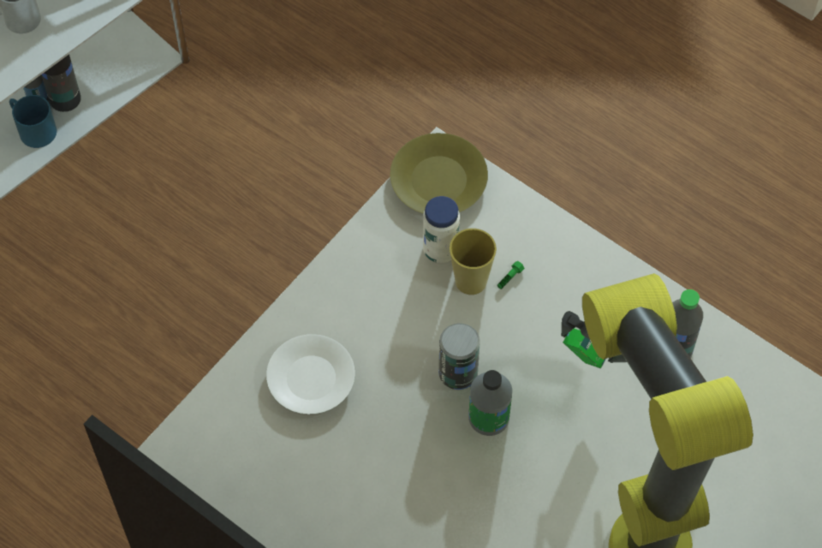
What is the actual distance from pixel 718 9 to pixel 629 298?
83.15 inches

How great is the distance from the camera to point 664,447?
2434mm

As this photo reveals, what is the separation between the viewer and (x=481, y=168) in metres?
3.239

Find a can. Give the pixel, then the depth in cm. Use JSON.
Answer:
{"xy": [458, 356], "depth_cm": 294.4}

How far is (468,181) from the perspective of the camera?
324.2cm

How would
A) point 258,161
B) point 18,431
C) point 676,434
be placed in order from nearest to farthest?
point 676,434, point 18,431, point 258,161

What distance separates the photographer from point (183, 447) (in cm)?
299.9

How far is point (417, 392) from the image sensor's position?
9.995 ft

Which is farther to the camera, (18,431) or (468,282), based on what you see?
(18,431)

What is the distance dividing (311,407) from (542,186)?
55.97 inches

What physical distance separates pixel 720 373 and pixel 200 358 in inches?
55.60

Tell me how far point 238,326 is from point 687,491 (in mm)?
1728

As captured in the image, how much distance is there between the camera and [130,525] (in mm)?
3116

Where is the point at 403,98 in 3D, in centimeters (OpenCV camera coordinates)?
(-1.8, -42.6, 441.1)

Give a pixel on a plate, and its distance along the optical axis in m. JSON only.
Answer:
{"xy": [438, 171], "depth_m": 3.253}

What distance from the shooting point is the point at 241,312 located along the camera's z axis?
4.126m

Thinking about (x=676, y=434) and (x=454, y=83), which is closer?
(x=676, y=434)

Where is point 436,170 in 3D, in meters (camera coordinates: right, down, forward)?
(0.045, -0.184, 3.254)

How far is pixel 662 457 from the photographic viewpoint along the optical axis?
2526mm
